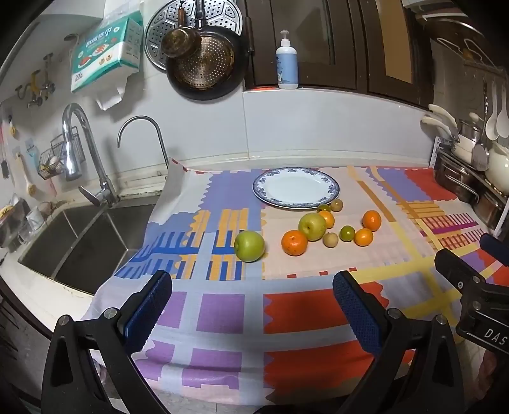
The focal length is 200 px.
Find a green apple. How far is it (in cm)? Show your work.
Location: (250, 245)
Edge pixels: (233, 246), (265, 246)
Span in the image = 265 - 233 = 32 px
True span ≈ 4.8 cm
Distance from the camera = focal length · true span / span in the image = 200 · 4.8 / 32 = 30.0 cm
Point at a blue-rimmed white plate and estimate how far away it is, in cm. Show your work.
Location: (289, 187)
Edge pixels: (252, 186), (339, 189)
Span in the image = √((339 - 252)² + (189 - 186)²) = 87 px
True span ≈ 21.8 cm
Distance from the camera = focal length · true span / span in the image = 200 · 21.8 / 87 = 50.1 cm
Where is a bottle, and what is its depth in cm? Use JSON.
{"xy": [285, 53], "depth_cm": 38.7}
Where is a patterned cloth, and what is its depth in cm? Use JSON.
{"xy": [262, 332], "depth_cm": 21.2}
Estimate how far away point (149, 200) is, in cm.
55.1
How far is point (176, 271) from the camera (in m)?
0.304
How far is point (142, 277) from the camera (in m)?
0.305
